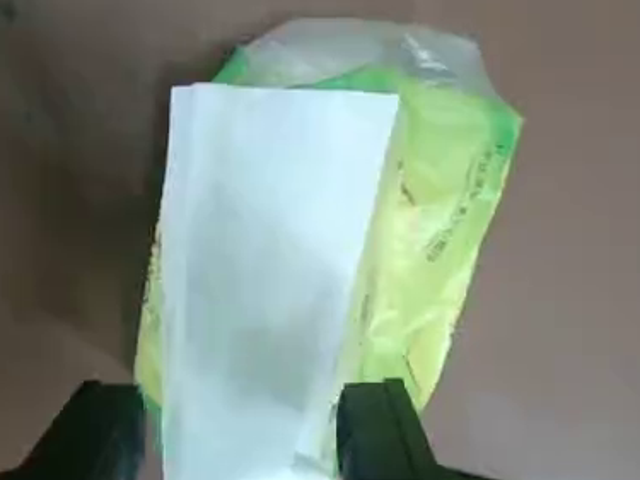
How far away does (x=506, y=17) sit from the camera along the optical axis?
23.0cm

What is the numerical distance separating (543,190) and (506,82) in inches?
2.05

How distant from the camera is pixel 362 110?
166mm

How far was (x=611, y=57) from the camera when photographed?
0.254m

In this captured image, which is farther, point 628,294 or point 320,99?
point 628,294

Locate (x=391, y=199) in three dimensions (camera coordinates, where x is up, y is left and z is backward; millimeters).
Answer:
(11, -20, -183)

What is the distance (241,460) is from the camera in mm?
187

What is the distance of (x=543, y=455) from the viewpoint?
347 mm

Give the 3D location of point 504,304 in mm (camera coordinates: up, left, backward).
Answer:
(-28, -79, -290)

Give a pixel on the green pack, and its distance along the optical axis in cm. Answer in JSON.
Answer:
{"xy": [446, 209], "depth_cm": 19.5}

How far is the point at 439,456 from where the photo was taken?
1.048ft

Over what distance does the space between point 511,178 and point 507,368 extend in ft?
0.313

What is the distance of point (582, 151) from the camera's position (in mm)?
269

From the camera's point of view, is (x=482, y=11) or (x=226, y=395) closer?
(x=226, y=395)

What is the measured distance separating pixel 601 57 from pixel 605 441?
211 millimetres

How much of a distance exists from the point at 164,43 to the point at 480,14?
0.109 metres

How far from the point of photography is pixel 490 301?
0.941 feet

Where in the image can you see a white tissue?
(263, 277)

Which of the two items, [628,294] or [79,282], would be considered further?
[628,294]
